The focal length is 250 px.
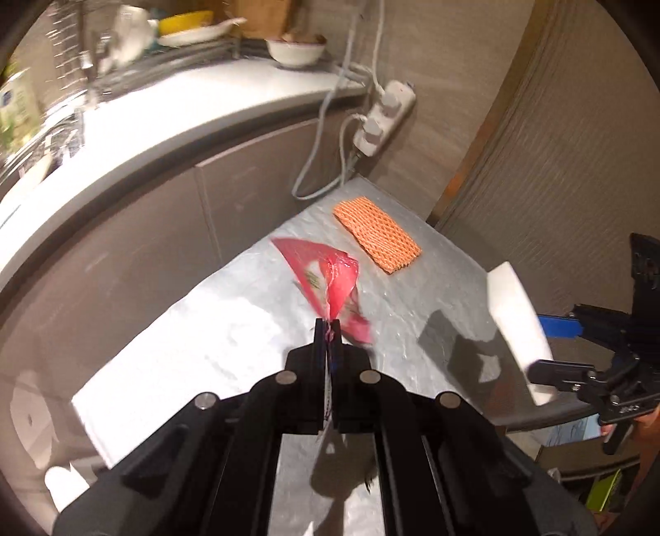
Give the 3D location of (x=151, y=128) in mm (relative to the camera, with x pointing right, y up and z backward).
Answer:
(-203, 161, -209)

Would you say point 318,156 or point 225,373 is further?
point 318,156

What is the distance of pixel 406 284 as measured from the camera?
33.5cm

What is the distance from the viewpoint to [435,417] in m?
0.06

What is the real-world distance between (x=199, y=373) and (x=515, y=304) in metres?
0.28

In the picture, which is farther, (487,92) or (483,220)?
(483,220)

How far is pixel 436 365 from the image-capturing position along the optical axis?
0.906 ft

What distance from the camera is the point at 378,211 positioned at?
0.37 meters

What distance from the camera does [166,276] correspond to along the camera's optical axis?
0.33 metres

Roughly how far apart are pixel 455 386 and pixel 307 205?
439 millimetres

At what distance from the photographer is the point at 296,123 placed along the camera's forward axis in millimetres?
346

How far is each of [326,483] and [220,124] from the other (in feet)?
1.33

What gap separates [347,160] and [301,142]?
0.15 metres

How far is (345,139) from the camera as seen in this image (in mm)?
462

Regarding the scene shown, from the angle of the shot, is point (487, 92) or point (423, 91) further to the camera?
point (423, 91)

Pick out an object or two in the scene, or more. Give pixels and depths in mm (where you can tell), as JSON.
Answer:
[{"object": "white power strip", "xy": [384, 120], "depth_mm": 391}, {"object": "orange foam net", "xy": [378, 235]}, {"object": "foam block", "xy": [516, 318], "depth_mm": 115}, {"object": "red plastic wrapper", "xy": [326, 274], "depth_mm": 148}, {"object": "pale table", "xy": [206, 342], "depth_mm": 247}]

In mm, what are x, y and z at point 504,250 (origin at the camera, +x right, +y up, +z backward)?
(323, 32, -378)

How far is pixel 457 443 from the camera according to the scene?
0.05m
